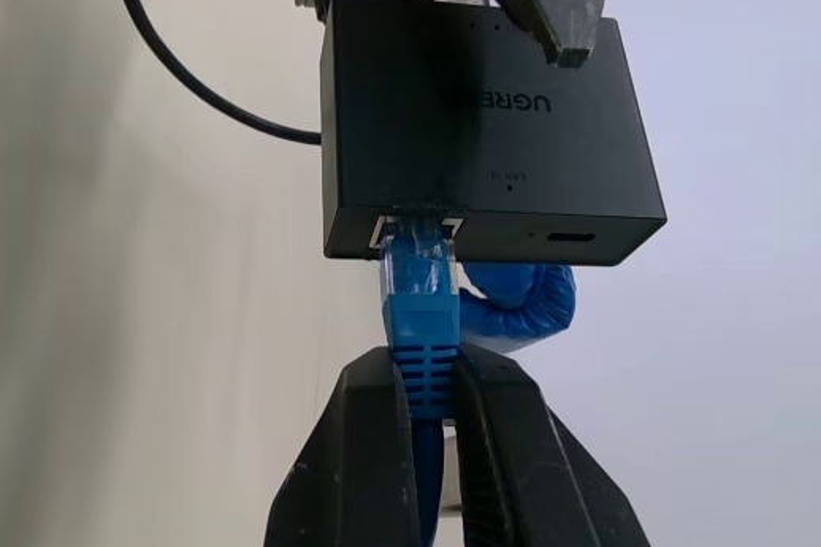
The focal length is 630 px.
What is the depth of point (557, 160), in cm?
10.9
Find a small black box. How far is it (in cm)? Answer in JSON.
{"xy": [450, 122], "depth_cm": 10.9}
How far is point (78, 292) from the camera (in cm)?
22.6
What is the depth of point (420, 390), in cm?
9.6
